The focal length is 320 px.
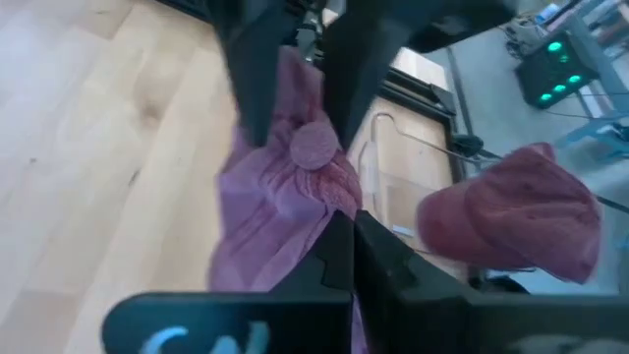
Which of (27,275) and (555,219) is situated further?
(555,219)

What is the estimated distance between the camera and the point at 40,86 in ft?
1.120

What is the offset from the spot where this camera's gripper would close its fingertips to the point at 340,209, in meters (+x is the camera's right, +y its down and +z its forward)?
(-0.002, -0.008, -0.006)

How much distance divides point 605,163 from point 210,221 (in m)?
4.109

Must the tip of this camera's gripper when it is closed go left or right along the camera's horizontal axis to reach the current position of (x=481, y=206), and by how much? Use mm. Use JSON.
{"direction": "right", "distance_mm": 209}

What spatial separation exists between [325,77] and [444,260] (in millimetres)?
418

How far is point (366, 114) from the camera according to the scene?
127 millimetres

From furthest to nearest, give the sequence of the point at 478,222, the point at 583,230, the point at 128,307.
the point at 478,222 → the point at 583,230 → the point at 128,307

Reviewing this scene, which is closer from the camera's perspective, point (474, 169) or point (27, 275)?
point (27, 275)

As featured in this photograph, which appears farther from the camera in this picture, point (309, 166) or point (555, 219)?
point (555, 219)

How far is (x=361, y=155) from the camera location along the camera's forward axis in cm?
50.9

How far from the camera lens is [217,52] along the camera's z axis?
1.548 ft

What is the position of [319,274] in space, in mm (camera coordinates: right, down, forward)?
(1, 19, 62)

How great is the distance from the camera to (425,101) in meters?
0.634

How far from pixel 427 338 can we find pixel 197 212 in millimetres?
341

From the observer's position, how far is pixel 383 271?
6.6 cm

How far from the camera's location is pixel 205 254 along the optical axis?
0.339 meters

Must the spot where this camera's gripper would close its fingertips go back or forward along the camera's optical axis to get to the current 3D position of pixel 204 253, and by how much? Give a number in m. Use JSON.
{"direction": "forward", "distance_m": 0.230}

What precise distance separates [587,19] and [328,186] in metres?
4.325

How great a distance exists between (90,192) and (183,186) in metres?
0.088

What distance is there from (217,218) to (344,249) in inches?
12.26

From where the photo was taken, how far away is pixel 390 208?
1.589 ft

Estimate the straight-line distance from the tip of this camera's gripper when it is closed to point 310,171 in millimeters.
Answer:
24

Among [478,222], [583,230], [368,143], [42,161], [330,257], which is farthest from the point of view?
[368,143]

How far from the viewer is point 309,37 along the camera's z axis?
1.732ft

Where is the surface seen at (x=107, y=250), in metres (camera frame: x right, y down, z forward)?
(-0.196, 0.070, 0.301)

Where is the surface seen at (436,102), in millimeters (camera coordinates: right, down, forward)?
(250, -151, 649)
